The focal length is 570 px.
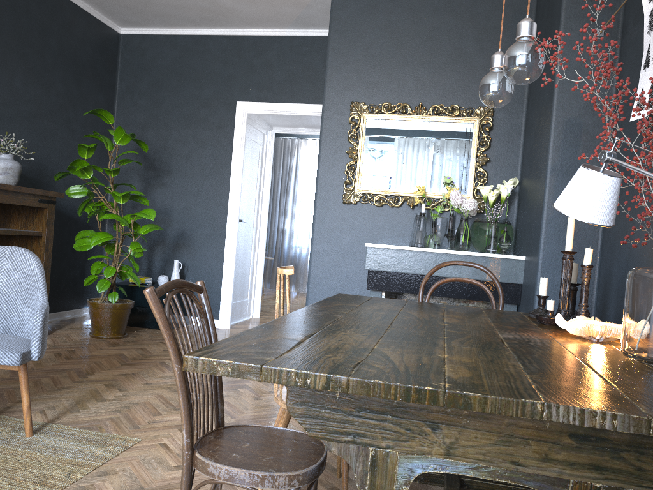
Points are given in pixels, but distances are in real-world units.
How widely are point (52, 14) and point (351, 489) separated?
4.76 m

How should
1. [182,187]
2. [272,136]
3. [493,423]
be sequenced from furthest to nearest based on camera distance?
[272,136] > [182,187] > [493,423]

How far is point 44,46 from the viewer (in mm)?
4876

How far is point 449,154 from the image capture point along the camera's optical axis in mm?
4129

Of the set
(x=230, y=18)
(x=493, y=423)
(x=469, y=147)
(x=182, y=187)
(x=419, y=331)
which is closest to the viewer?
(x=493, y=423)

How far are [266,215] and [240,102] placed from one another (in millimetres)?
1446

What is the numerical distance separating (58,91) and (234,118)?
161 cm

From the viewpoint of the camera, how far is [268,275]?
410 inches

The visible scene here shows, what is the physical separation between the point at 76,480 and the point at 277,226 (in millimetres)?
8384

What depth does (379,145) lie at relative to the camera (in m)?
4.24

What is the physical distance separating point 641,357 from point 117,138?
432 centimetres

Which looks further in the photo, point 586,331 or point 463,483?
point 463,483

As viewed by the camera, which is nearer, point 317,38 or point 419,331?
point 419,331

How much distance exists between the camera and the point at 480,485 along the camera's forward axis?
2279mm

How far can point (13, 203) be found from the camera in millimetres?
4108

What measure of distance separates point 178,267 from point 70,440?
346 centimetres

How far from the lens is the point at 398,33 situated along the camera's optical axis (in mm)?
4224

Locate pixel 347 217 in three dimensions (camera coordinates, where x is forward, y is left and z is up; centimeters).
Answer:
(431, -16, 28)

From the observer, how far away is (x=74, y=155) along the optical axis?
539cm

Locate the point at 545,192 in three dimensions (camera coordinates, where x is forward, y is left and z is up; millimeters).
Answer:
(2981, -1155, 325)

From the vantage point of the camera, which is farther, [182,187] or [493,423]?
[182,187]

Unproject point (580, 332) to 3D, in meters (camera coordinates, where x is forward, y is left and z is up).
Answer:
(1.65, -0.74, -0.23)

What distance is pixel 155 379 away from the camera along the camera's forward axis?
11.7 ft
